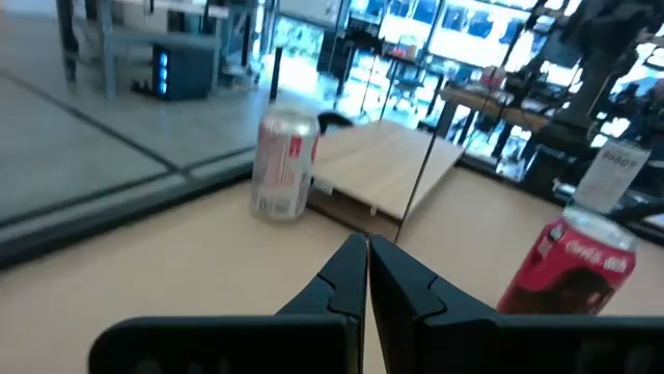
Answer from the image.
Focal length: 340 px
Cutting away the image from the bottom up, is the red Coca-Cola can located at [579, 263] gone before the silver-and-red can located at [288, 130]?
yes
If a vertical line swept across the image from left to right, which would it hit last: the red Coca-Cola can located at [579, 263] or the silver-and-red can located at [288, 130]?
the red Coca-Cola can
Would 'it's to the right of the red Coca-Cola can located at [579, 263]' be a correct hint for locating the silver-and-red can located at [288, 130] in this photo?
no
